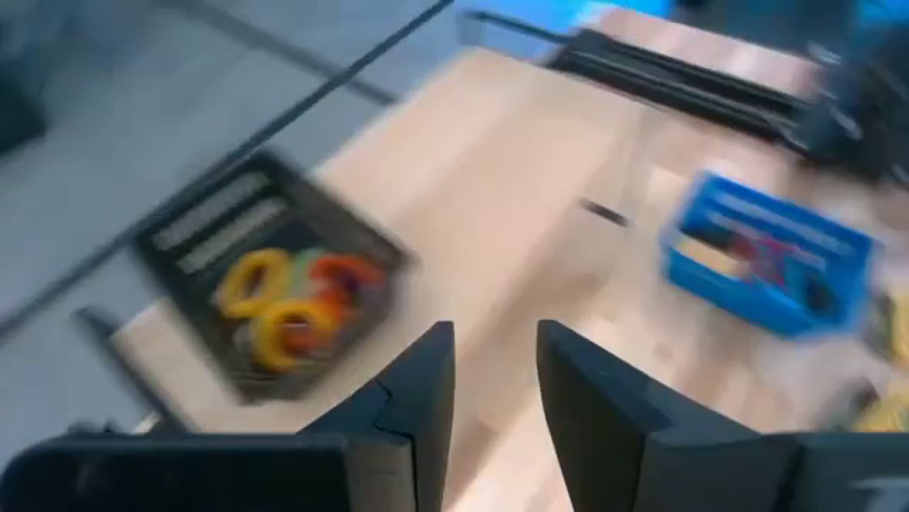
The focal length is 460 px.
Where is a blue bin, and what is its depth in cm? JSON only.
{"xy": [730, 206], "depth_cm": 45.9}
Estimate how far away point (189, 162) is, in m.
1.529
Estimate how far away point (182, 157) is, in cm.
154.6
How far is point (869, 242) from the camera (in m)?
0.399
